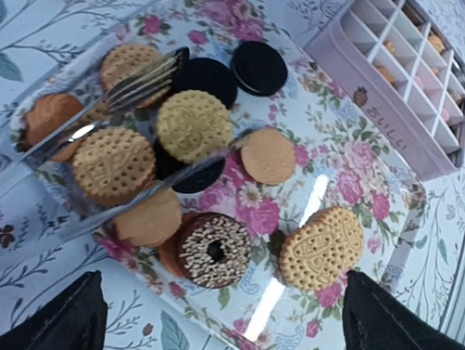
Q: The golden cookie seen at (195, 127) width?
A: 4.7 centimeters
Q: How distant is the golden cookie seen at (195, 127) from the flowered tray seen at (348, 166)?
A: 14.0 centimeters
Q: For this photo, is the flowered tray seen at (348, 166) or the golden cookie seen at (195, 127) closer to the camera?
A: the golden cookie
